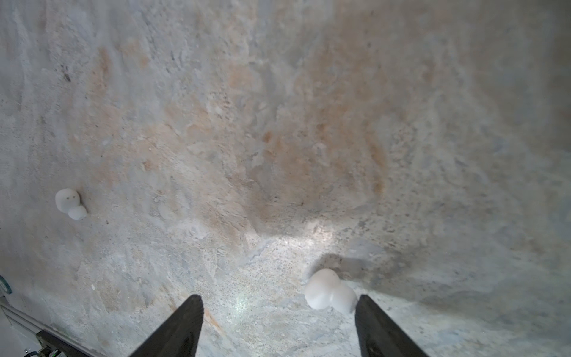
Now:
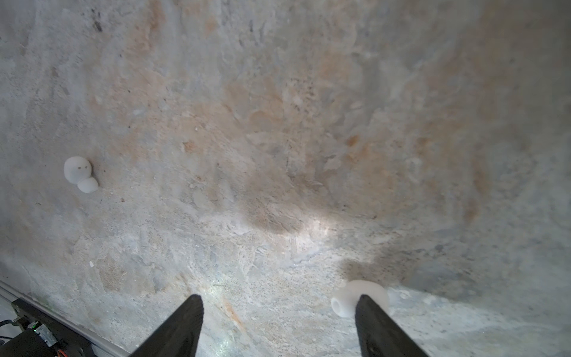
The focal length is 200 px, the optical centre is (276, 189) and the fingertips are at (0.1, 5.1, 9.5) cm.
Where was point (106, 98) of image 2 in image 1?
[81, 134]
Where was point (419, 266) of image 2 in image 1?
[350, 245]
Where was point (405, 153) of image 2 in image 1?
[310, 140]
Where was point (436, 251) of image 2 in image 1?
[360, 228]
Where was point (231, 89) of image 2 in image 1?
[169, 110]
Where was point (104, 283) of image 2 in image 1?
[105, 304]
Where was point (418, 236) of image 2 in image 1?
[341, 216]
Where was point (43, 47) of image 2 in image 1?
[32, 101]
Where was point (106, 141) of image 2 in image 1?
[87, 172]
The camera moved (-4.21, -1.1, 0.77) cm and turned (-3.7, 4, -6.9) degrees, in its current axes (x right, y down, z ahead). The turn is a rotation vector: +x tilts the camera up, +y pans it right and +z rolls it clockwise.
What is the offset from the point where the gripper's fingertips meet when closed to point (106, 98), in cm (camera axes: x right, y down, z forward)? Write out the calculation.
In image 1: (81, 134)
Lens distortion: small
With the camera's turn undone = (81, 134) rotated by (3.7, -4, 6.9) degrees = (56, 89)
Shift in x = 56 - 106 = -50 px
Pixels from centre = 56 - 276 = -220 px
Depth = (focal length · move right - pixels from centre · move ahead) / shift = (200 · (-4.21) - (-220) · 0.77) / (-50) = (-842 - (-169.4)) / (-50) = -672.6 / (-50) = 13.5 cm
Right of the camera ≈ -11.5 cm
Down from the camera ≈ -5.8 cm
From the fingertips = (right, down, depth) - fingertips = (-11.5, -5.8, 13.5) - (0.1, 5.1, 9.5) = (-11.6, -10.9, 4.0) cm
If I closed now, would that point be between the fingertips? no
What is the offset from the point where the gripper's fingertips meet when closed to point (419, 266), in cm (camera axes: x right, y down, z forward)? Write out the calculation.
In image 1: (350, 245)
Lens distortion: small
With the camera's turn undone = (350, 245) rotated by (3.7, -4, 6.9) degrees = (327, 238)
Shift in x = 327 - 419 = -92 px
Pixels from centre = 327 - 276 = 51 px
Depth = (focal length · move right - pixels from centre · move ahead) / shift = (200 · (-4.21) - 51 · 0.77) / (-92) = (-842 - 39.27) / (-92) = -881.27 / (-92) = 9.6 cm
Right of the camera ≈ 6.9 cm
Down from the camera ≈ 3.5 cm
From the fingertips = (right, down, depth) - fingertips = (6.9, 3.5, 9.6) - (0.1, 5.1, 9.5) = (6.8, -1.6, 0.1) cm
If I closed now, would that point be between the fingertips? no
